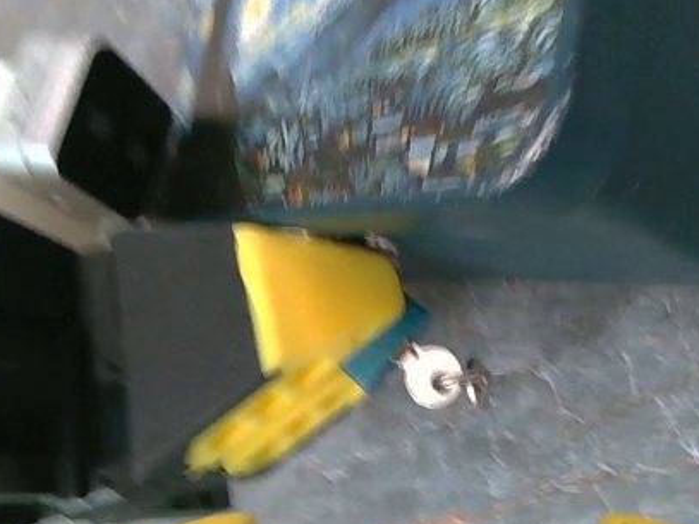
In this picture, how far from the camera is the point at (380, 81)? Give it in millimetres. 129 mm
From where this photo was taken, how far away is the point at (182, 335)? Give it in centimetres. 15.0 cm
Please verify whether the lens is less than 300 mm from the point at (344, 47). Yes
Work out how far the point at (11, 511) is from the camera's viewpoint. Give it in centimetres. 15.1 cm
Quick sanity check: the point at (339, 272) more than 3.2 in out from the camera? Yes
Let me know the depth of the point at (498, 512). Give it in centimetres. 19.9 cm
